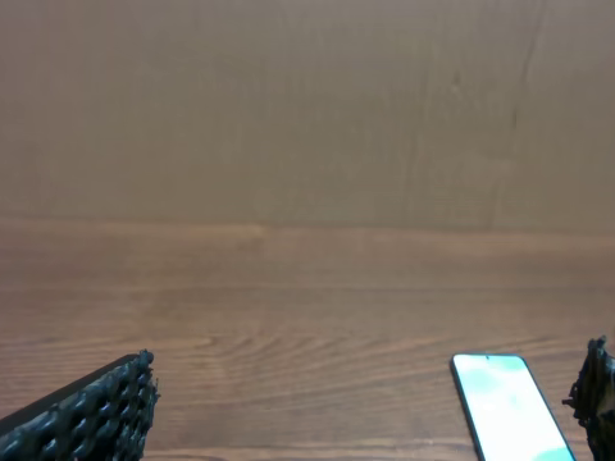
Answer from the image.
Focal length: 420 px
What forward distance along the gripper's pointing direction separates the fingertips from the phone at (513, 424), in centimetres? That'd be 17.4 centimetres.
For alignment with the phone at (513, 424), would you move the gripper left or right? Going by the photo, right.
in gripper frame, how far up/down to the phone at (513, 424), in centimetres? It's 23.1 centimetres down in the gripper's frame.
